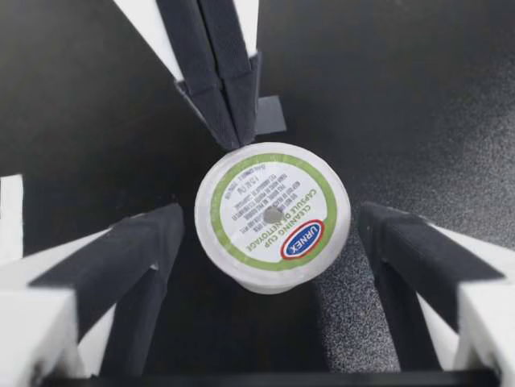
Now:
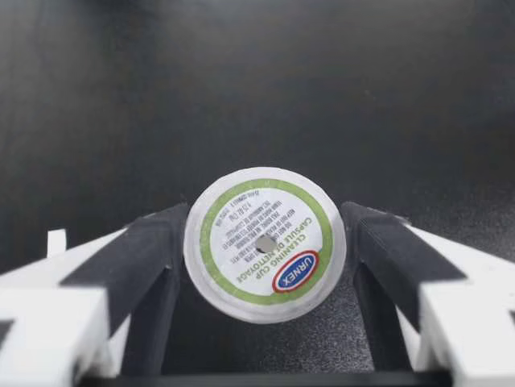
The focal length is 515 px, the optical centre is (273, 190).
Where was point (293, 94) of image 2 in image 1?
[301, 11]
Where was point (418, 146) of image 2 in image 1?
[459, 74]
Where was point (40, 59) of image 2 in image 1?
out of view
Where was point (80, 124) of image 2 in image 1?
[35, 51]
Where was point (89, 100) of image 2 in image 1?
[46, 21]
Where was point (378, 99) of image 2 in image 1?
[408, 16]
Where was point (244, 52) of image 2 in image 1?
out of view
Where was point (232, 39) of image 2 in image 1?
out of view
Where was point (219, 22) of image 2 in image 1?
out of view
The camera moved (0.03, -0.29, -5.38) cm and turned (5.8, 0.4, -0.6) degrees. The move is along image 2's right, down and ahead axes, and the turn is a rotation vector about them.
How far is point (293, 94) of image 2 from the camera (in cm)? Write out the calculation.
In image 1: (301, 11)
Lens distortion: small
With the camera's turn undone = (301, 11) rotated by (-5.8, -0.4, 0.6) degrees = (298, 68)
Disparity in y = 68 - 94 = -26 px
Pixels from centre = 68 - 190 = -122 px
Depth = (focal length * move down - pixels from centre * move ahead) / disparity = (515 * (-0.29) - (-122) * (-5.38)) / (-26) = (-149.35 - 656.36) / (-26) = -805.71 / (-26) = 31.0 cm
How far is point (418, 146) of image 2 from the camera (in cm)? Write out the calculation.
In image 1: (459, 74)
Lens distortion: small
With the camera's turn undone = (459, 74) rotated by (-5.8, -0.4, 0.6) degrees = (453, 130)
Disparity in x = 453 - 418 = 35 px
Pixels from centre = 453 - 273 = 180 px
Depth = (focal length * move right - pixels from centre * move ahead) / disparity = (515 * 0.03 - 180 * (-5.38)) / 35 = (15.45 - (-968.4)) / 35 = 983.85 / 35 = 28.1 cm
